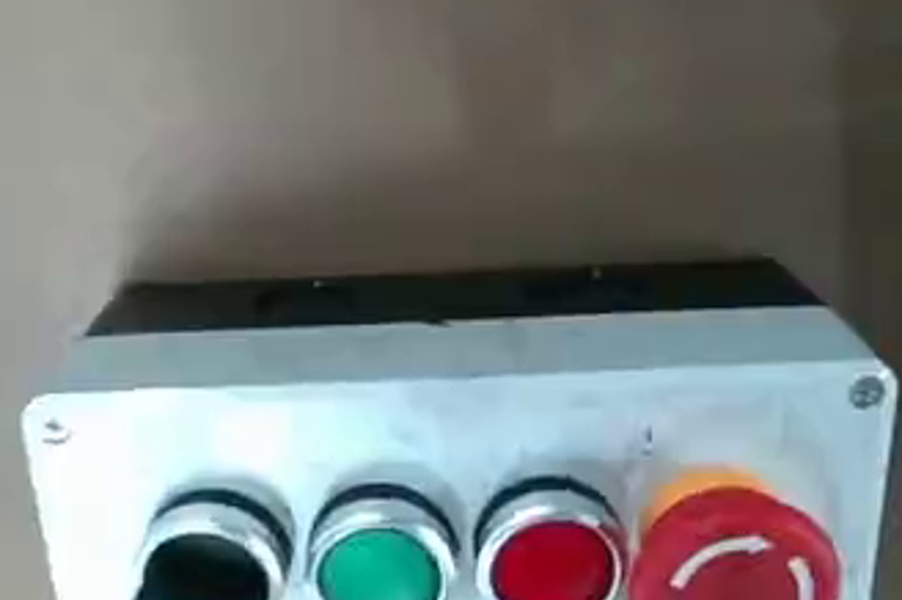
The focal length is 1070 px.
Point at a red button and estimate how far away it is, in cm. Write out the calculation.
Position in the image: (738, 579)
Edges: (631, 580), (840, 580)
Span in pixels = 840 - 631 = 209 px
Real span: about 3.8 cm
Distance = focal length * real span / span in pixels = 1070 * 3.8 / 209 = 19.5 cm
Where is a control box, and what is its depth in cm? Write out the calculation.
Position in the image: (584, 472)
Edges: (38, 487), (887, 462)
Span in pixels = sqrt((887 - 38)^2 + (487 - 462)^2) = 849 px
Real span: about 16.8 cm
Distance = focal length * real span / span in pixels = 1070 * 16.8 / 849 = 21.2 cm
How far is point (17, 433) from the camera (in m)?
0.277
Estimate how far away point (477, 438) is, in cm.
20.7
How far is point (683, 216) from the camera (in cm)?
26.0
